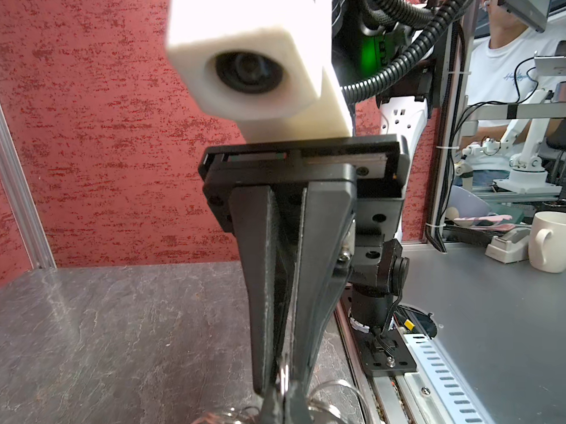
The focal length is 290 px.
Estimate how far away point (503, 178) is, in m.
1.152
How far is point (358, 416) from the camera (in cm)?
33.1
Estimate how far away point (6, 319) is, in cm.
51.8
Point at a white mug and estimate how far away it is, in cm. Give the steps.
Position in the image: (558, 229)
Endpoints: (549, 271), (563, 213)
Span in pixels = √((563 − 549)² + (271 − 213)²) = 60 px
True span ≈ 11.3 cm
Distance from the camera = focal length × true span ÷ span in pixels = 290 × 11.3 ÷ 60 = 54.6 cm
